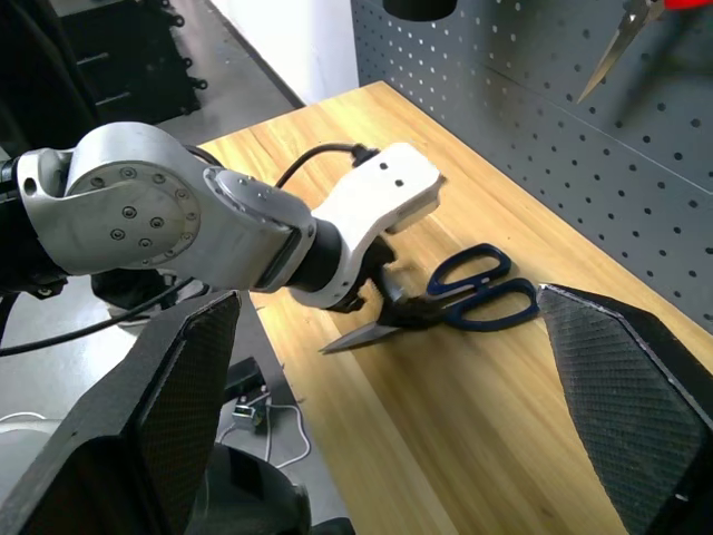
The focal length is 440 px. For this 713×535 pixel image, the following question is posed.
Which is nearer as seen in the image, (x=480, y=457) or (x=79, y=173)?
(x=79, y=173)

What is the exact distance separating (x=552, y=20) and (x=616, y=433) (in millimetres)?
376

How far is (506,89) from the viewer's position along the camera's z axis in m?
0.44

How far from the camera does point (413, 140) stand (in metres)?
0.55

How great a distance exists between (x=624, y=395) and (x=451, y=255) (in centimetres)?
35.1

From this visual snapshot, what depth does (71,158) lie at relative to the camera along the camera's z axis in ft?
0.67

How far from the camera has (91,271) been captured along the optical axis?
8.48 inches

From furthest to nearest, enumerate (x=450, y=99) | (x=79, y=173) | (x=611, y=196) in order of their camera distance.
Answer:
1. (x=450, y=99)
2. (x=611, y=196)
3. (x=79, y=173)

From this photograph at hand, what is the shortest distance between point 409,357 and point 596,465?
274 mm

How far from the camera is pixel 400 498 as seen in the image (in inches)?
11.34

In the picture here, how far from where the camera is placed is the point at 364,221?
0.28m

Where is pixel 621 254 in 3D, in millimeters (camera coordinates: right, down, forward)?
(249, -11, 395)

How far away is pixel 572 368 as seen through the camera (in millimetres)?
90

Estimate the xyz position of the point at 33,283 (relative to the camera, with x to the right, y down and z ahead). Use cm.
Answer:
(-15.3, 0.8, 21.2)

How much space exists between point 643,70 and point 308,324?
31.7cm

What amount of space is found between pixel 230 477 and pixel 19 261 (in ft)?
0.90

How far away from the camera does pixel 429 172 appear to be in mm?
284

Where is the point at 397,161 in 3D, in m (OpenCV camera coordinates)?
(0.033, -0.071, 0.294)

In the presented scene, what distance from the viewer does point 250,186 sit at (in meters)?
0.24

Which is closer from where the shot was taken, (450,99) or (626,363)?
(626,363)

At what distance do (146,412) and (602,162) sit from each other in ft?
1.35

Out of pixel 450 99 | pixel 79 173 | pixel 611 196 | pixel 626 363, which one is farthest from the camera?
pixel 450 99

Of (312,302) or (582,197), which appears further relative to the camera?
(582,197)
